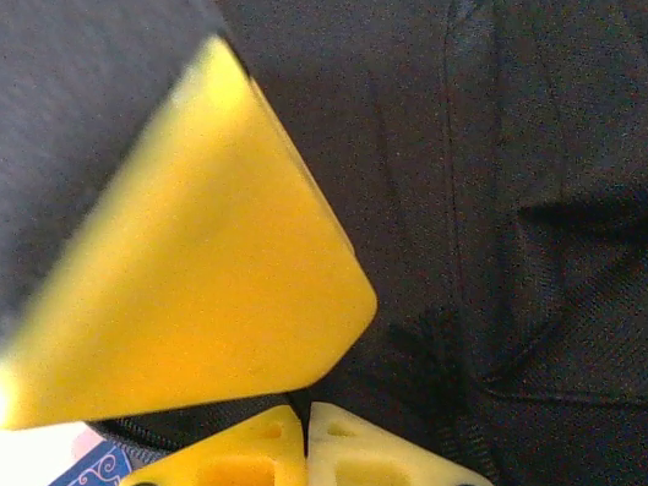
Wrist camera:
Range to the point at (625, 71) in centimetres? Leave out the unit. 14.6
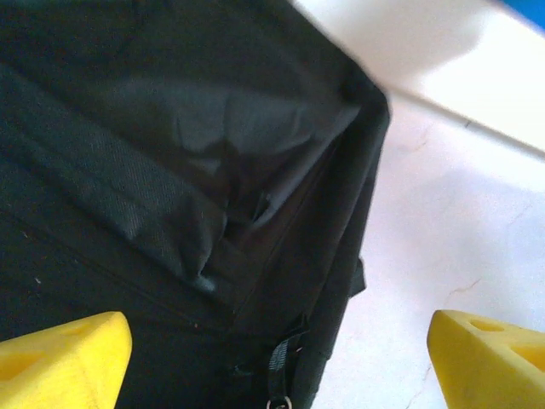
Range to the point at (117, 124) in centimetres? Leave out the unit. 18.3
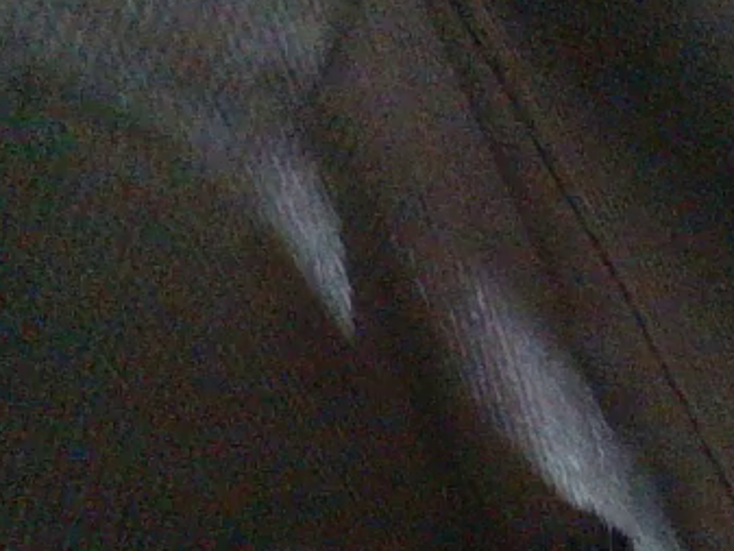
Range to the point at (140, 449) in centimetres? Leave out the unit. 9.8
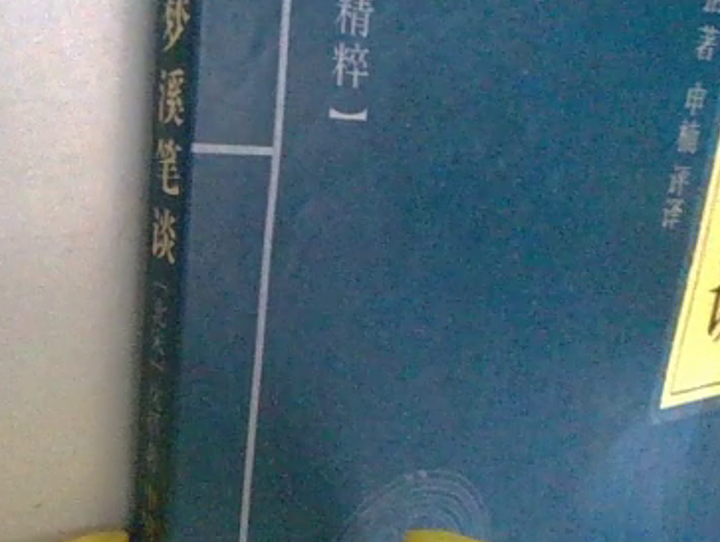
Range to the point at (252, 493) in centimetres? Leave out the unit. 8.5
